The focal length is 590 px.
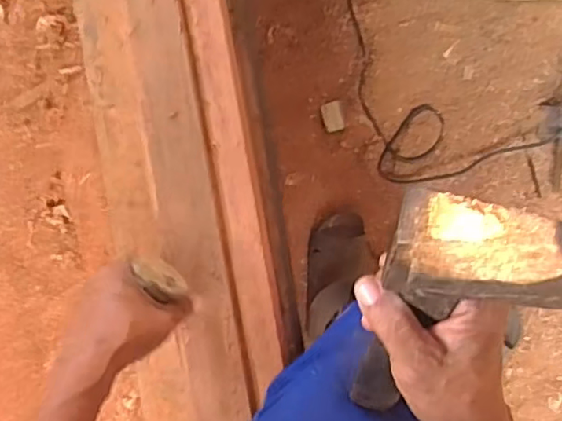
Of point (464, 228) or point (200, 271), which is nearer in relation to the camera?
point (464, 228)

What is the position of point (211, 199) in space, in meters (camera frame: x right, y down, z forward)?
(-0.068, -0.009, 0.599)

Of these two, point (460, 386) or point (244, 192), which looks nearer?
point (460, 386)

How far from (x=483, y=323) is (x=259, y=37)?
3.386 ft

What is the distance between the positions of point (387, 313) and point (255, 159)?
0.324 m

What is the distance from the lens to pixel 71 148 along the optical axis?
2.467 ft

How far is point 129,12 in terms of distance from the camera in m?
0.626

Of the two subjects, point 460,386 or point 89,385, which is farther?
point 89,385

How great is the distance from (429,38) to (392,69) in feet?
0.315

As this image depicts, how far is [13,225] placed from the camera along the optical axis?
75.8 centimetres

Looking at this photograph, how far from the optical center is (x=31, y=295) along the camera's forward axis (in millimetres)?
755

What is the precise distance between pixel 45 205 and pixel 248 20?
66.8 cm

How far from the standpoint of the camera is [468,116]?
3.968 ft

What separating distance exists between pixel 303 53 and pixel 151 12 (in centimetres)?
68.1

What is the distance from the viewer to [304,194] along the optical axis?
124.7 centimetres

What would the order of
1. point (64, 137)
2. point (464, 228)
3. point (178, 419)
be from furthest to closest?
point (64, 137) > point (178, 419) > point (464, 228)

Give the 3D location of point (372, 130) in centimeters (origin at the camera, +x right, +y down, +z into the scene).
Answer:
(19.6, -16.7, 125.1)

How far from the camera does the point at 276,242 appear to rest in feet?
2.121

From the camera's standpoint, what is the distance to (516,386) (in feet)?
3.906

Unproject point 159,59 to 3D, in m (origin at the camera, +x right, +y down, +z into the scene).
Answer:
(-0.117, -0.147, 0.612)

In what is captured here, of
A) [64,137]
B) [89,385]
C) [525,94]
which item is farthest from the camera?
[525,94]

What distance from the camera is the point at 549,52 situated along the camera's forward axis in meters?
1.193

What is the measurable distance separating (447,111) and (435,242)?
1009 mm
